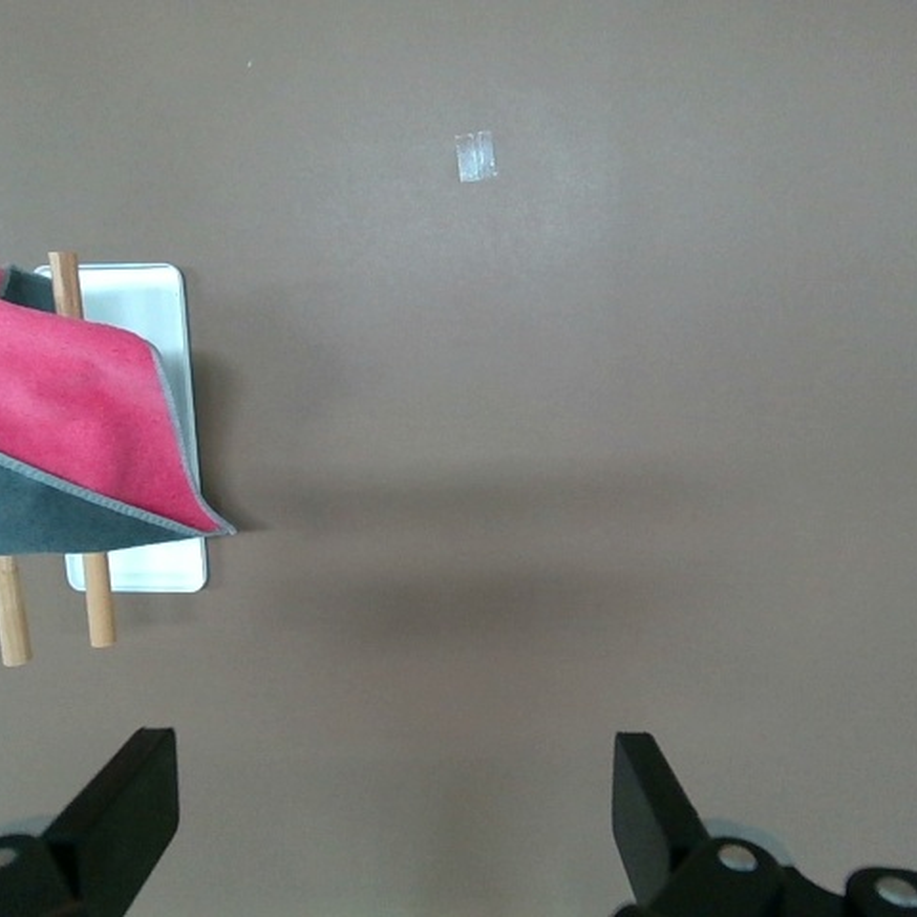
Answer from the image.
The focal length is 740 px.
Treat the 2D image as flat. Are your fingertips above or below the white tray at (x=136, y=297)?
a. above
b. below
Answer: b
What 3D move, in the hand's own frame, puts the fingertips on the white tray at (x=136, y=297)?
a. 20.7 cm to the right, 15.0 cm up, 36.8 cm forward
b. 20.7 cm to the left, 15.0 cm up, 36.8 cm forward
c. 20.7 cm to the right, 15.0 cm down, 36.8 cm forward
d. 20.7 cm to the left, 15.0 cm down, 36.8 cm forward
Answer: b
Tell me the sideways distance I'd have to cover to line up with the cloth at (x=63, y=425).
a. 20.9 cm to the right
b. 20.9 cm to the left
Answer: b
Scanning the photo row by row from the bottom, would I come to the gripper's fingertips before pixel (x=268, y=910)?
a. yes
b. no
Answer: b
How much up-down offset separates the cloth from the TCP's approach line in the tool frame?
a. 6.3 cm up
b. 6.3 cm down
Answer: a
